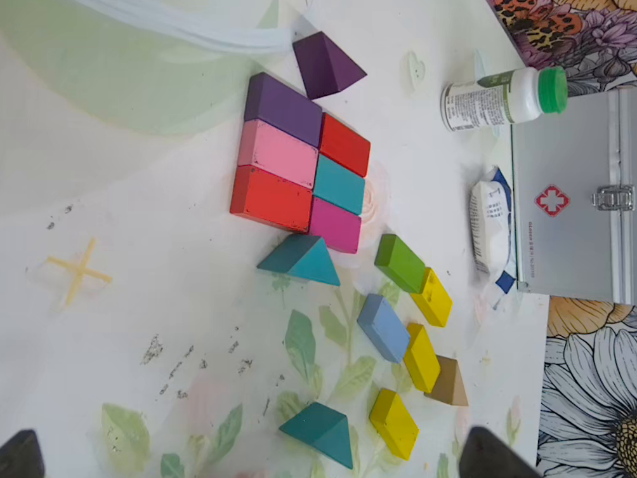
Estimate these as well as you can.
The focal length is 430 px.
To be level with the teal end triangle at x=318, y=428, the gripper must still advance 141mm.
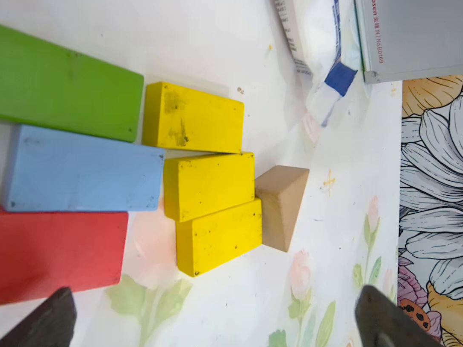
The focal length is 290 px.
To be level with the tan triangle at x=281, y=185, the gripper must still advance 100mm.
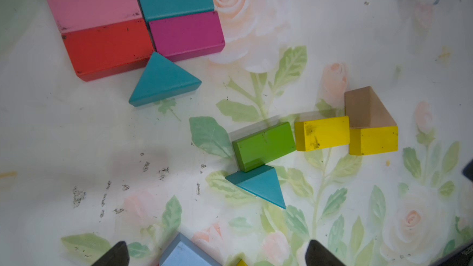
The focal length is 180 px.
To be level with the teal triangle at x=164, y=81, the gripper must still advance 85mm.
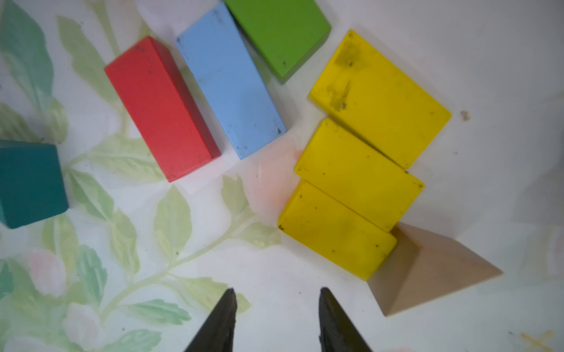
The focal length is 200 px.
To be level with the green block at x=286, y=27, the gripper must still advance 47mm.
